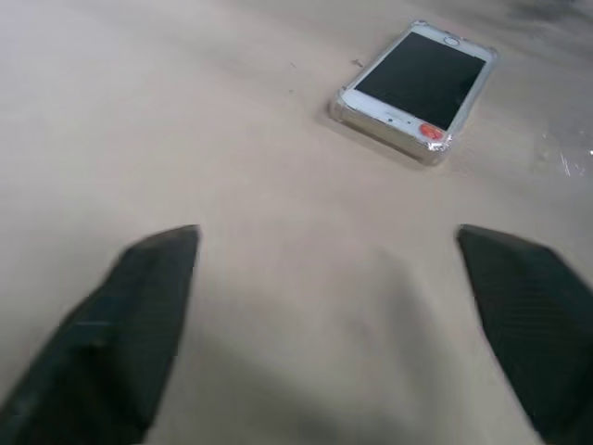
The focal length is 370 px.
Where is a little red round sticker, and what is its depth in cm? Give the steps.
Position in the image: (431, 132)
Edge pixels: (420, 126), (442, 137)
Span in pixels = √((442 − 420)² + (137 − 126)²) = 25 px
True span ≈ 1.1 cm
Depth = focal length × true span ÷ span in pixels = 370 × 1.1 ÷ 25 = 16.3 cm
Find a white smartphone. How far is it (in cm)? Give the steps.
Position in the image: (412, 99)
Edge pixels: (372, 63), (469, 111)
Span in pixels = √((469 − 372)² + (111 − 63)²) = 108 px
True span ≈ 5.6 cm
Depth = focal length × true span ÷ span in pixels = 370 × 5.6 ÷ 108 = 19.2 cm
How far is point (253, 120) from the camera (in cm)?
15.9
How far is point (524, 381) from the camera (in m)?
0.070
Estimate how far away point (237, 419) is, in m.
0.080
